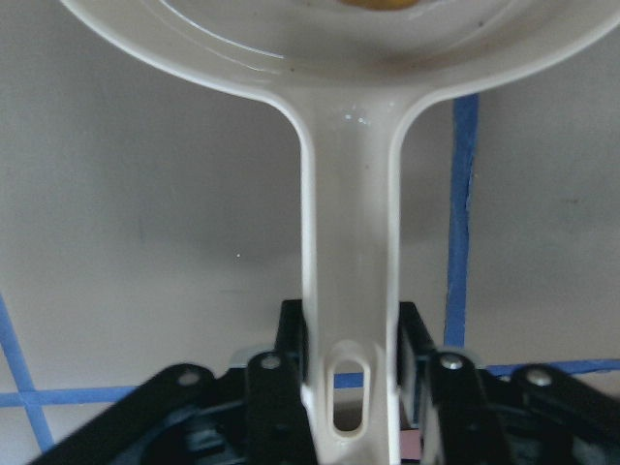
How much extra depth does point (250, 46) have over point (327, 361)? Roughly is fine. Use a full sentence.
The distance from the camera to point (250, 46) exceeds that to point (327, 361) by 23 mm.

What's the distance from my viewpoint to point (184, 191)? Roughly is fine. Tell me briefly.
The distance from the camera to point (184, 191) is 206 mm.

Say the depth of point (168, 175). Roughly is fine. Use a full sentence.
From where the picture was taken, point (168, 175) is about 204 mm away.

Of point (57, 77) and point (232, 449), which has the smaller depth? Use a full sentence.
In the depth comparison of point (57, 77) and point (232, 449), the closer one is point (232, 449).

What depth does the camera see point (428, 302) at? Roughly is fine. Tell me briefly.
The image puts point (428, 302) at a depth of 222 mm.

